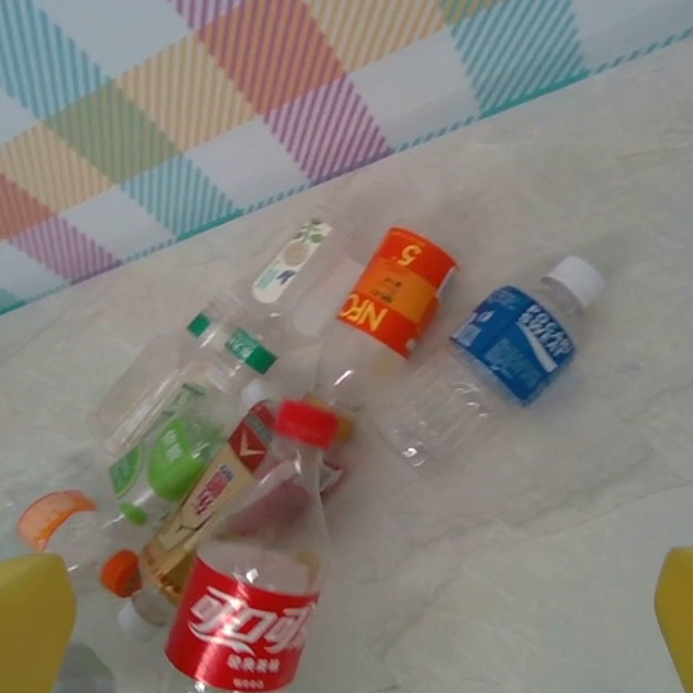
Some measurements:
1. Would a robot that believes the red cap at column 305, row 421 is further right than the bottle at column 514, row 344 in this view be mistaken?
Yes
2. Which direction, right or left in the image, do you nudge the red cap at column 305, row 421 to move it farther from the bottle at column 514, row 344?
Left
